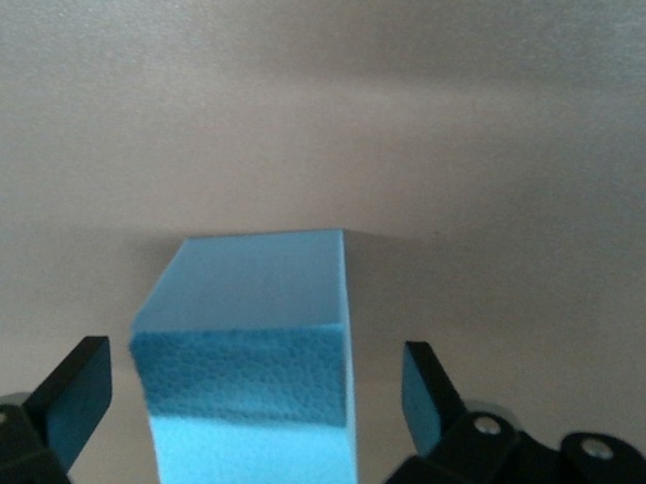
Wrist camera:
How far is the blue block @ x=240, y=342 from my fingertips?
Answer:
5 cm
